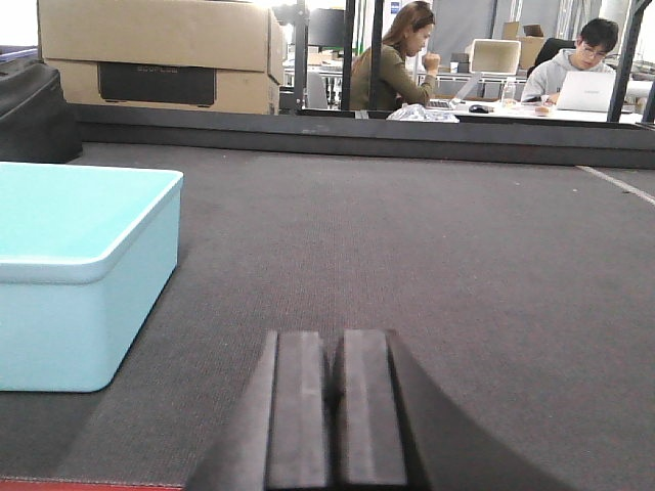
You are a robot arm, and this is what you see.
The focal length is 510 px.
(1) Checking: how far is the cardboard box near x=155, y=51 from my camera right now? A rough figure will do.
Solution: 112 centimetres.
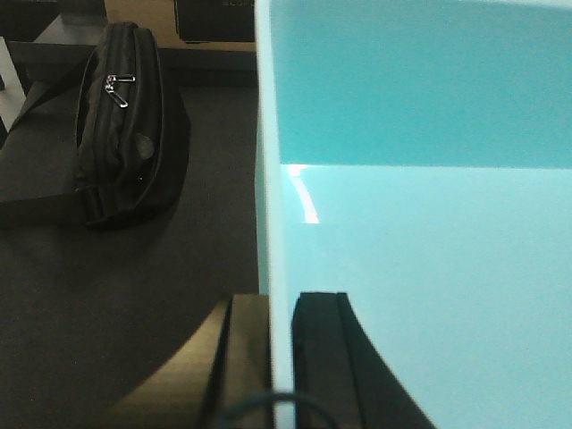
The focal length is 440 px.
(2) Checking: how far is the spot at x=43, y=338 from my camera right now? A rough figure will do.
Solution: 50 centimetres.
